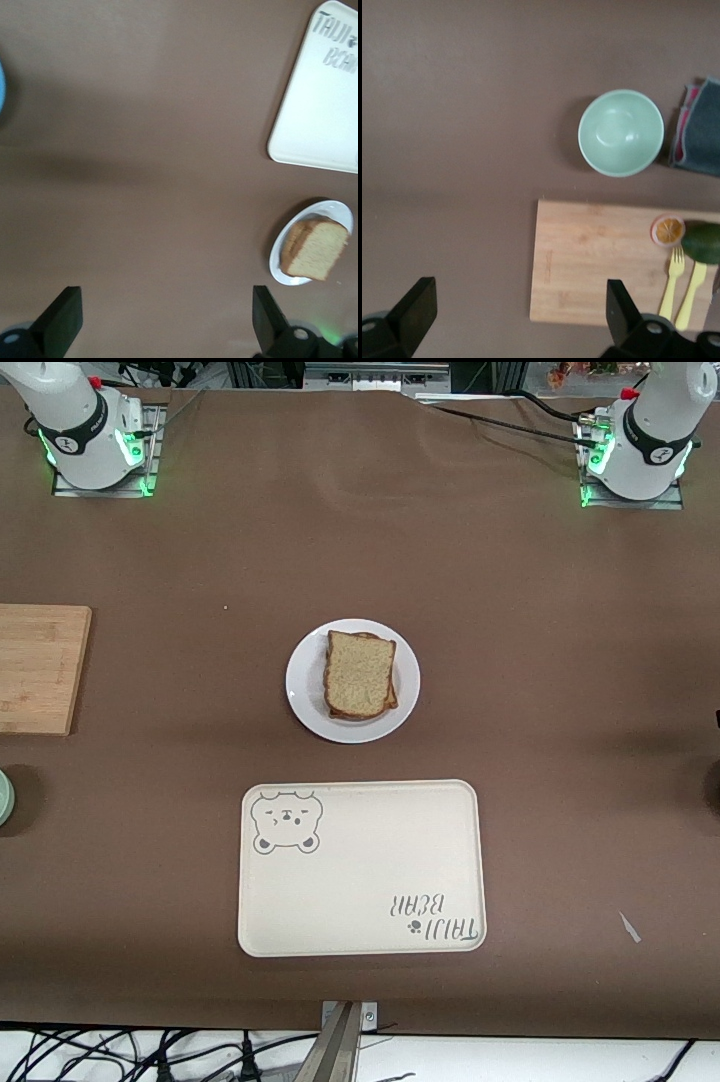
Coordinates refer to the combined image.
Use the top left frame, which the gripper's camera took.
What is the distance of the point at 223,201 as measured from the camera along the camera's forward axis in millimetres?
525

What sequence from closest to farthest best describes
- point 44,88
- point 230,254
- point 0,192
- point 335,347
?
point 335,347, point 44,88, point 0,192, point 230,254

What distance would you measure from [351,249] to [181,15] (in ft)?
2.36

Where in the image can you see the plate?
(341, 212)

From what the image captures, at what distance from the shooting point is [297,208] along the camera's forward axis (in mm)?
607

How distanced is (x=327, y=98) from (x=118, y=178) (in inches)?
15.58

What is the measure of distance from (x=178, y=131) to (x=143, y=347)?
1.533 ft

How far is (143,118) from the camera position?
412mm

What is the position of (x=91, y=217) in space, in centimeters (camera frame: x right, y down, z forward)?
(-13.3, 5.9, 44.4)

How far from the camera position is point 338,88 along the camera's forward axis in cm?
51.3

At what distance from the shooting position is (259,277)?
25.78 inches

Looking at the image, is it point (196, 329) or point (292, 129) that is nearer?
point (292, 129)

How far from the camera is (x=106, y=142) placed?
0.41 m

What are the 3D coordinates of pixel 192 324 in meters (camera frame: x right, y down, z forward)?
(0.031, 0.323, 0.636)

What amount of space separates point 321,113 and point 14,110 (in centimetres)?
49.2

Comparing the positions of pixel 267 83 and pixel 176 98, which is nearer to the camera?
pixel 176 98

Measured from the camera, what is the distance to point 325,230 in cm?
57.6

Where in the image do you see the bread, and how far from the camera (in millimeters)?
(316, 250), 589 millimeters

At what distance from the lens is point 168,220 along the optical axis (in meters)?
0.50
